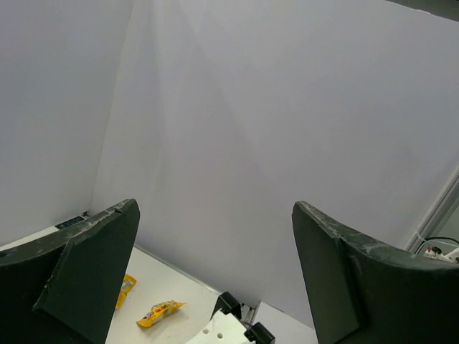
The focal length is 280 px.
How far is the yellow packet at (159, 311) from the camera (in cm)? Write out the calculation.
Real span ≈ 11.1 cm
Edge pixels: (138, 324), (176, 302)
Span in pixels = sqrt((176 - 138)^2 + (324 - 302)^2) = 44 px
Distance from the camera = focal length * real span / span in pixels = 280 * 11.1 / 44 = 70.6 cm
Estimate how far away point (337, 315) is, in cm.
9.0
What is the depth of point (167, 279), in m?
0.919
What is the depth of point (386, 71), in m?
0.682
